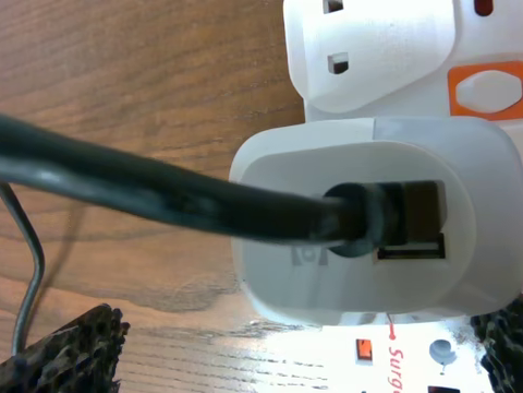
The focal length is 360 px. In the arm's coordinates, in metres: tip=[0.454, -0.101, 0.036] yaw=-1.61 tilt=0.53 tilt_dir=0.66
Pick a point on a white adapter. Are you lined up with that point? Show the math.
White adapter: at (308, 285)
Where the gripper would land: (281, 324)
Error right in the picture: about 0.010 m
Error up in the picture: about 0.015 m
Picture right, in the arm's axes = (cos(yaw), sin(yaw)) = (cos(-1.61), sin(-1.61)) = (-0.039, -0.999)
Picture up, in the arm's axes = (-sin(yaw), cos(yaw)) = (0.999, -0.039)
Move = error right * picture right + error up * picture up = 0.010 * (-0.039, -0.999) + 0.015 * (0.999, -0.039) = (0.015, -0.011) m
New position = tip + move = (0.454, -0.101) + (0.015, -0.011) = (0.469, -0.112) m
Length of the move = sqrt(0.015^2 + (-0.011)^2) = 0.019 m
Lined up (within 0.02 m)? 0.019 < 0.02, so yes
